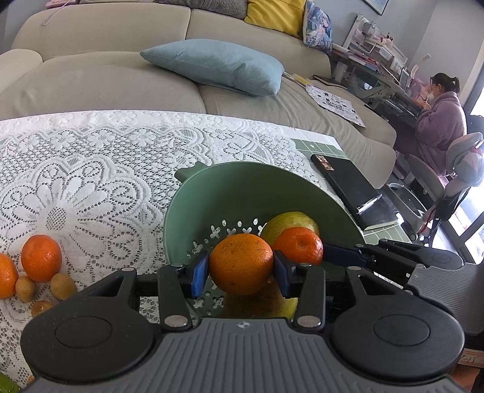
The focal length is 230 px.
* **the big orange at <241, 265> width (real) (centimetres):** 3.9
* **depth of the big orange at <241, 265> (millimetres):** 127
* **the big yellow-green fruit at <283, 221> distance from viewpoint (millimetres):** 232
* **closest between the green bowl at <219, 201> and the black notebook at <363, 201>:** green bowl
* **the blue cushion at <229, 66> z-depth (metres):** 0.571
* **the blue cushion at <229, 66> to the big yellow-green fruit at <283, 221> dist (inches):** 21.4
